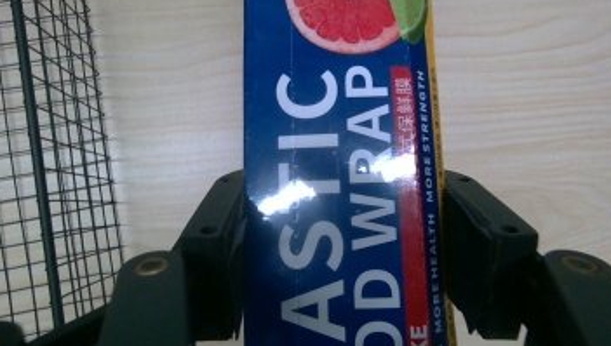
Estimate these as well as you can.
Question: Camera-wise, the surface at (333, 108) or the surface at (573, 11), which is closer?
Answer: The surface at (333, 108)

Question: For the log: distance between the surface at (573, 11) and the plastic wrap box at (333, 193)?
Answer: 0.286 metres

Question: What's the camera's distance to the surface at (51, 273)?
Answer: 0.144 metres

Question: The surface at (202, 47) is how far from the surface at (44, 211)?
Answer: 0.134 metres

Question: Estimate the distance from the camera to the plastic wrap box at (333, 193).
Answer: 0.074 metres

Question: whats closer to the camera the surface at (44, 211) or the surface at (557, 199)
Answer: The surface at (44, 211)

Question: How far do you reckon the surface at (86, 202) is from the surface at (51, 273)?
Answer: 0.088 metres

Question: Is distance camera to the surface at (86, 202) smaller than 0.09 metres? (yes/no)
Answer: No

